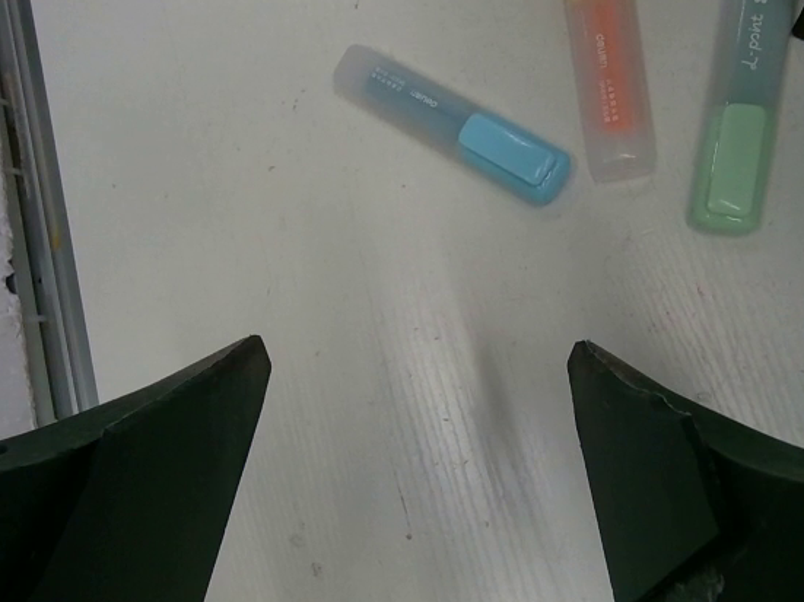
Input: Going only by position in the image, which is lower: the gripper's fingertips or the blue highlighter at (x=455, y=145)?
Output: the gripper's fingertips
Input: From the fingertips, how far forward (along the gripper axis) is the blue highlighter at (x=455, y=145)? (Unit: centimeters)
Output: 12.1
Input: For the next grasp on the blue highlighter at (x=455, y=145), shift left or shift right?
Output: right
